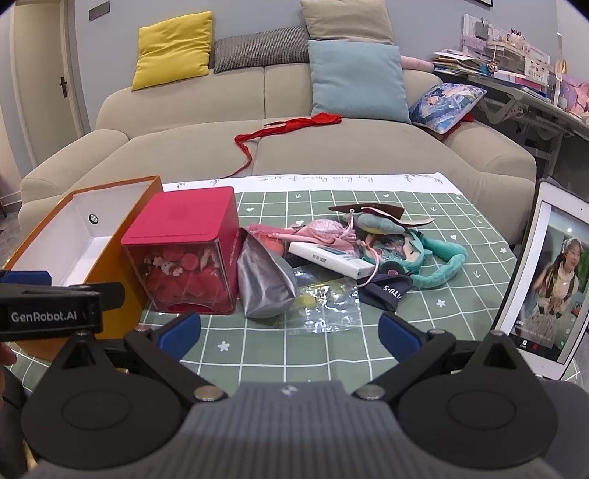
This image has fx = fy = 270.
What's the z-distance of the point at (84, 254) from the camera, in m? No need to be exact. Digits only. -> 0.43
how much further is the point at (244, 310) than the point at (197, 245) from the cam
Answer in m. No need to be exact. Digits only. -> 0.05
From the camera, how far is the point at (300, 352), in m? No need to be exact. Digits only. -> 0.29
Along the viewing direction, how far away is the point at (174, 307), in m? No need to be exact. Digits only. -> 0.33
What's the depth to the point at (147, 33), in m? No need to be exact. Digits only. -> 1.00
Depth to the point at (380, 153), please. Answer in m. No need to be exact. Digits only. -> 0.76
